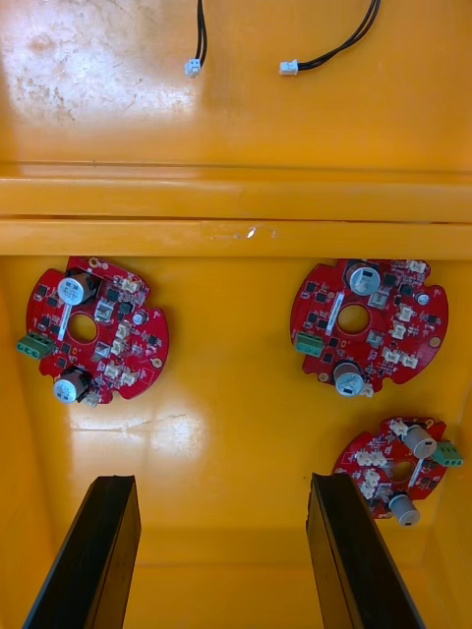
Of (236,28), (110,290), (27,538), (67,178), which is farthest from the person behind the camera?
(27,538)

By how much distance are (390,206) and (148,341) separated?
148mm

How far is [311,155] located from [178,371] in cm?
15.3

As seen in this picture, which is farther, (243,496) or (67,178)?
(243,496)

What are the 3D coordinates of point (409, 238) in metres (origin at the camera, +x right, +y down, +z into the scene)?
(0.076, -0.028, 0.159)

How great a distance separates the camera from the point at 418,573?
312 mm

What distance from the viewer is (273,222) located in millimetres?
157

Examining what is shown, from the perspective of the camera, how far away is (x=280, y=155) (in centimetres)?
20.9

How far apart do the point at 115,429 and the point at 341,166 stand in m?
0.223

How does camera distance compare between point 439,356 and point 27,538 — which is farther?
point 27,538

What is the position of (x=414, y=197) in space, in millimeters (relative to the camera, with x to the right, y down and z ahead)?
(75, -43, 154)

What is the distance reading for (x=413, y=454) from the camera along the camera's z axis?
0.806 ft

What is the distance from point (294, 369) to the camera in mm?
252

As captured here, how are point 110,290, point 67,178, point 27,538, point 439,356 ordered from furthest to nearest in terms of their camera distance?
point 27,538, point 439,356, point 110,290, point 67,178

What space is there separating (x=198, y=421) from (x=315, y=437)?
83 millimetres

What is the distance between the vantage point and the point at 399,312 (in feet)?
0.734

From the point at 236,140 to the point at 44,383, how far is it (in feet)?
0.641

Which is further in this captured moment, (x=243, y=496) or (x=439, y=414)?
(x=243, y=496)

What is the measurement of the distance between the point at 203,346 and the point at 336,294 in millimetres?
88

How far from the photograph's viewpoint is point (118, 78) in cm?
19.6

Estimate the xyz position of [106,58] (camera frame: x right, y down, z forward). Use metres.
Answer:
(-0.061, -0.125, 0.193)

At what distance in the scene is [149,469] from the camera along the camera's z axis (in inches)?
11.05

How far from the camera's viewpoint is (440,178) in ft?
0.685
